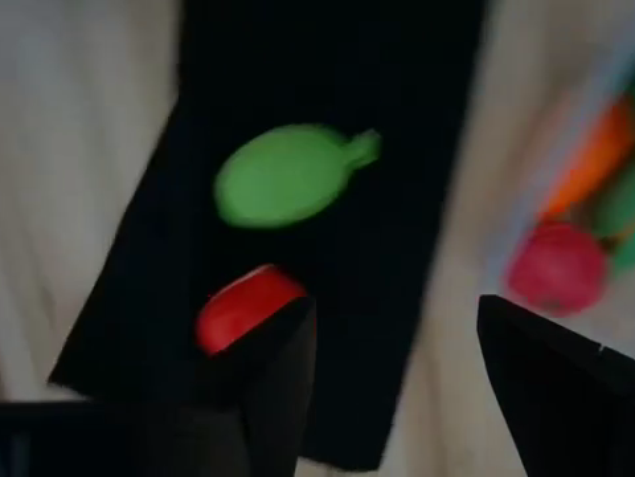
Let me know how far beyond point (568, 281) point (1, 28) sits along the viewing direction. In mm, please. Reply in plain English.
Behind point (568, 281), at a greater camera distance, sits point (1, 28), by 69 millimetres.
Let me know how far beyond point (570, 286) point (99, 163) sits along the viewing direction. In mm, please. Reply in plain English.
Behind point (570, 286), at a greater camera distance, sits point (99, 163), by 78 millimetres.
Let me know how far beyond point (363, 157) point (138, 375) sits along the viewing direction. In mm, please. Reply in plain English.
Behind point (363, 157), at a greater camera distance, sits point (138, 375), by 59 millimetres.
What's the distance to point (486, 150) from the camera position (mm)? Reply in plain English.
The camera sees point (486, 150) at a depth of 226 millimetres.
